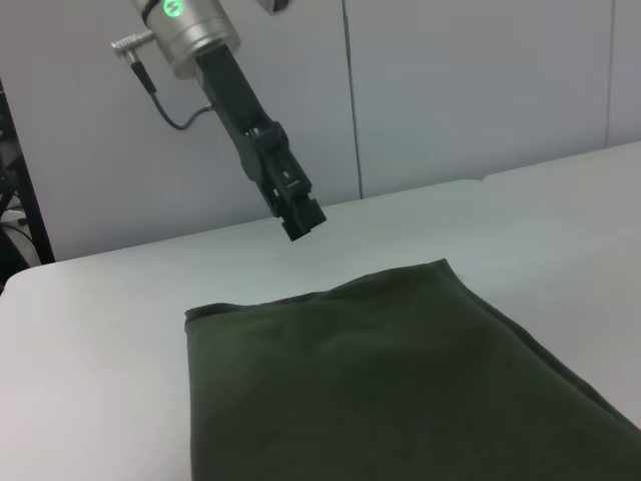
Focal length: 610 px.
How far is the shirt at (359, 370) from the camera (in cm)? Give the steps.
True span ≈ 26.0 cm
Endpoints: (189, 370), (570, 370)
Apparent span = 570 - 189 = 381 px
Depth = focal length × true span / apparent span = 610 × 26.0 / 381 = 41.6 cm
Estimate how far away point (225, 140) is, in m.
0.766
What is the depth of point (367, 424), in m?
0.359
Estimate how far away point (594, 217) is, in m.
0.644
